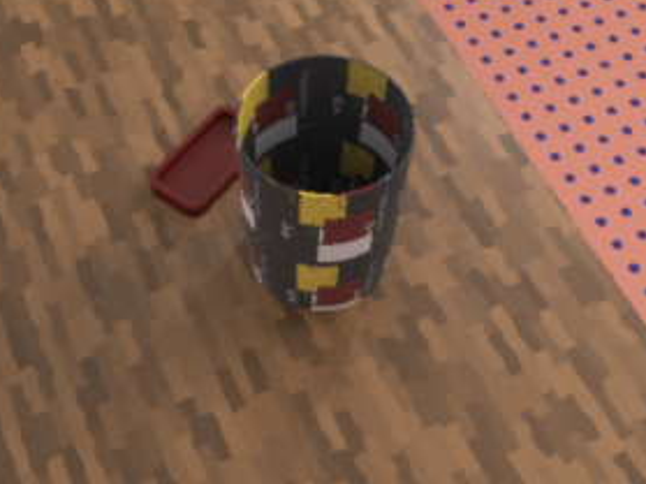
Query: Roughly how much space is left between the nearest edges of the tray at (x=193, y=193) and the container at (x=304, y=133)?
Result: 4.0 centimeters.
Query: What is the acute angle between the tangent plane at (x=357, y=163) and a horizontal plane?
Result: 87°.
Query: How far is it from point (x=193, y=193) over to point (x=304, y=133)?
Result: 12.2 centimeters.
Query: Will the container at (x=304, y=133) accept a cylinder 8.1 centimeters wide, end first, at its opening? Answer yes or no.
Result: Yes.
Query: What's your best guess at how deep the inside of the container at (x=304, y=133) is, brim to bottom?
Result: 16.8 centimeters.
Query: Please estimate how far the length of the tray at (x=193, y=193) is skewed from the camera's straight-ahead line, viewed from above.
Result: 33°.
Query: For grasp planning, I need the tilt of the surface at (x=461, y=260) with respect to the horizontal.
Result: 0°.
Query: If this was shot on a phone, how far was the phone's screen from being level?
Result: 32°.
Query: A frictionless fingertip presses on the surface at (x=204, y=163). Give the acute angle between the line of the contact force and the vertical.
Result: 0°.
